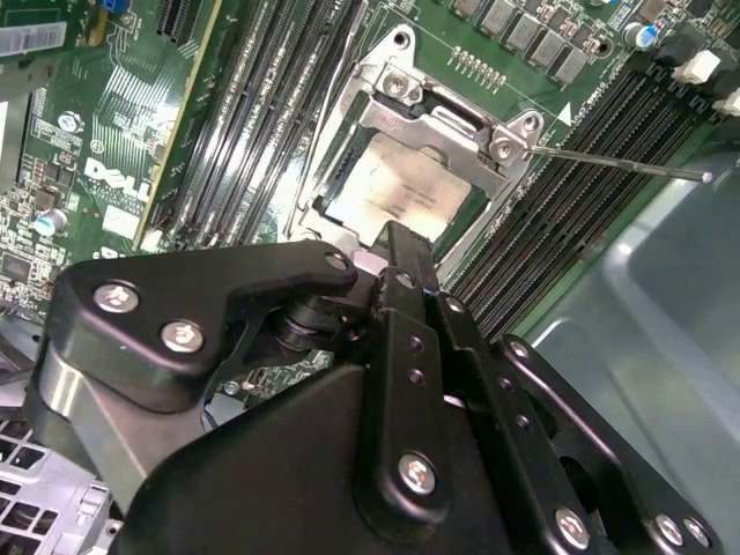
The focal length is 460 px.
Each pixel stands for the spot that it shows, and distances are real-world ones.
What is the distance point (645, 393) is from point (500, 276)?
0.072m

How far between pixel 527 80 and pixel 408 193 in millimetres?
58

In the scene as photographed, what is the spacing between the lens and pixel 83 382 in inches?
2.70

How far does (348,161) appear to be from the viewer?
17.3cm

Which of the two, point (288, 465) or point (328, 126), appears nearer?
point (288, 465)

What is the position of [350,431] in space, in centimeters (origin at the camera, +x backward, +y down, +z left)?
(-7.6, 2.6, 0.3)

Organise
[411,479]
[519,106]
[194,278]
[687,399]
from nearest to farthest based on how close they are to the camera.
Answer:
[411,479]
[194,278]
[687,399]
[519,106]

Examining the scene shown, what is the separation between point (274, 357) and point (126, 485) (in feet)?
0.155

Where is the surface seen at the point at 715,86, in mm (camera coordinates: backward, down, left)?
(-148, -61, -113)

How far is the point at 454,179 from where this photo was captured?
0.174 metres

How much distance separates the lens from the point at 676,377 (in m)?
0.147

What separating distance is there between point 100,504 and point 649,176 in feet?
0.974

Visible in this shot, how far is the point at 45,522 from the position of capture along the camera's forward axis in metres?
0.215

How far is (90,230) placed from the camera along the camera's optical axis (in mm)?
193

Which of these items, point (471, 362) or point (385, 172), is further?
point (385, 172)

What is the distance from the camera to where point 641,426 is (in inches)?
5.95

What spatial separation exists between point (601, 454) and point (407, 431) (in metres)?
0.054

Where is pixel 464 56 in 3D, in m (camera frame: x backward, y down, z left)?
(-0.158, -0.076, -0.033)

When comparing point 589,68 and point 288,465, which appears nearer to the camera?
point 288,465

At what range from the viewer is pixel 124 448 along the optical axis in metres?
0.064

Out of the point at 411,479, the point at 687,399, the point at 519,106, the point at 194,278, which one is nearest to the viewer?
the point at 411,479

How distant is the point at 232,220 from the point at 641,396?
6.52 inches

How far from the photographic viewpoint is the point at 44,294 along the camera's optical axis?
0.210m
